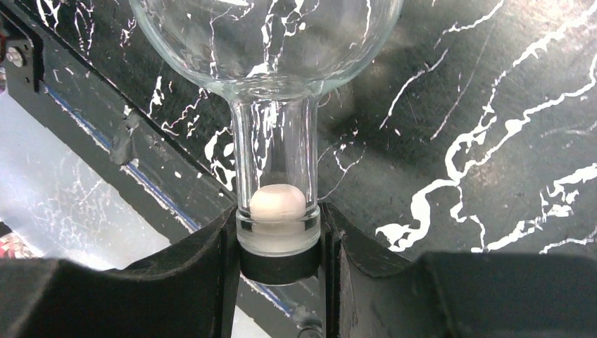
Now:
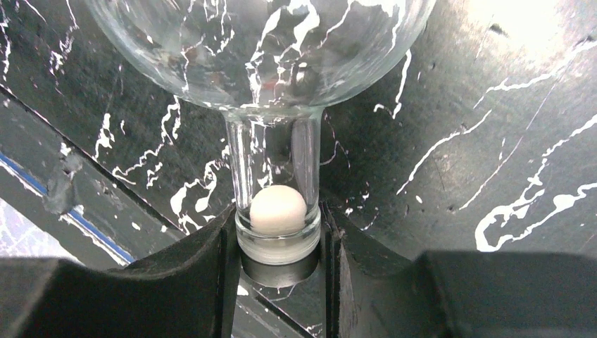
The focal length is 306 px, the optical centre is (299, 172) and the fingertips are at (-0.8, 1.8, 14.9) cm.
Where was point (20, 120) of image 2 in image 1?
[96, 88]
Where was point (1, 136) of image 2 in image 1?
[82, 102]
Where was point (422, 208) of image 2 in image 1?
[401, 140]
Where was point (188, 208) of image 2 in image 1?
[218, 153]
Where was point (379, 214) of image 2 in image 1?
[367, 147]
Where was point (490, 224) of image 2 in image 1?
[456, 152]
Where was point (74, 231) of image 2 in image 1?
[130, 180]
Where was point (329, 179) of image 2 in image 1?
[326, 118]
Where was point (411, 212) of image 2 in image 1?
[392, 144]
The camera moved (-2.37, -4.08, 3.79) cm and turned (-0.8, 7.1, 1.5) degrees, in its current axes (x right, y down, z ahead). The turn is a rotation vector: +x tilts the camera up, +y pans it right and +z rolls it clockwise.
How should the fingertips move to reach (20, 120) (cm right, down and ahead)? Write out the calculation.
Same point in image 1: (96, 88)
Lens distortion: small
Without the rotation = (96, 88) rotated by (0.8, -7.1, -1.5) degrees = (33, 81)
Parallax in y = 81 − 120 = -39 px
Pixels from centre = 81 − 172 = -91 px
Depth = (focal length × move down − pixels from centre × move ahead) ÷ parallax = (306 × (-4.08) − (-91) × 3.79) ÷ (-39) = (-1248.48 − (-344.89)) ÷ (-39) = -903.59 ÷ (-39) = 23.2 cm
Right of the camera ≈ -21.4 cm
Down from the camera ≈ -4.0 cm
Offset = (right, down, depth) − fingertips = (-21.4, -4.0, 23.2) − (-0.8, 1.8, 14.9) = (-20.6, -5.8, 8.3) cm
If I closed now, would that point be between the fingertips? no
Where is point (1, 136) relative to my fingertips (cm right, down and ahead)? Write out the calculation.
Same point in image 1: (82, 102)
Lens distortion: small
Without the rotation = (82, 102) rotated by (0.8, -7.1, -1.5) degrees = (16, 97)
Parallax in y = 97 − 136 = -39 px
Pixels from centre = 97 − 172 = -75 px
Depth = (focal length × move down − pixels from centre × move ahead) ÷ parallax = (306 × (-4.08) − (-75) × 3.79) ÷ (-39) = (-1248.48 − (-284.25)) ÷ (-39) = -964.23 ÷ (-39) = 24.7 cm
Right of the camera ≈ -24.3 cm
Down from the camera ≈ -2.9 cm
Offset = (right, down, depth) − fingertips = (-24.3, -2.9, 24.7) − (-0.8, 1.8, 14.9) = (-23.5, -4.7, 9.8) cm
If I closed now, would that point be between the fingertips? no
